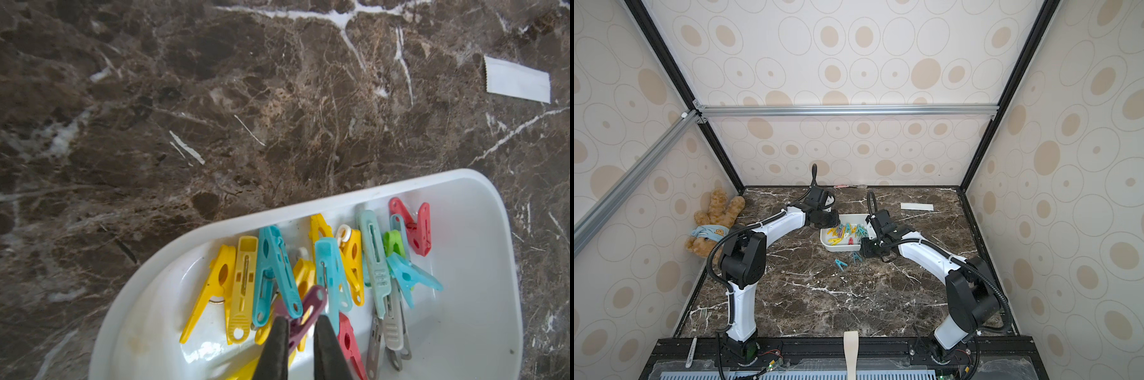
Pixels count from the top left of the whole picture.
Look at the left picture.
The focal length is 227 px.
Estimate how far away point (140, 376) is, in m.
0.093
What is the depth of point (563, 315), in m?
0.328
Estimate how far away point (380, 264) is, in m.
0.164
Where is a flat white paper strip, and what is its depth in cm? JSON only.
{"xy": [518, 81], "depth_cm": 29.2}
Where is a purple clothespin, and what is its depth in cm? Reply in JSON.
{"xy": [312, 303], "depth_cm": 12.8}
